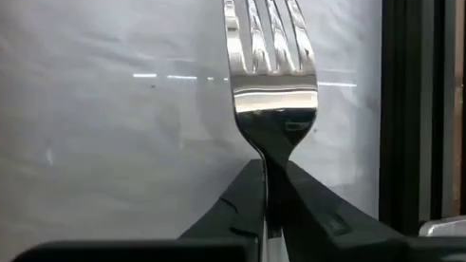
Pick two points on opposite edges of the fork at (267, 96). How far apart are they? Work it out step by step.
Actual size ≈ 2.8 cm
Endpoints: (232, 99), (316, 92)
Size in the image = √((316 − 232)² + (99 − 92)²) = 84 px
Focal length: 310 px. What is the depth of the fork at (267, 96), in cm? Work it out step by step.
Distance from the camera = focal length × actual size ÷ size in the image = 310 × 2.8 ÷ 84 = 10.3 cm
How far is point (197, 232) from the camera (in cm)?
6.0
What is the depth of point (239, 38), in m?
0.101
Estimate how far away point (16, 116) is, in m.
0.094
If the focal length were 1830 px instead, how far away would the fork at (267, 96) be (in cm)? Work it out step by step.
Distance from the camera = focal length × actual size ÷ size in the image = 1830 × 2.8 ÷ 84 = 61.0 cm
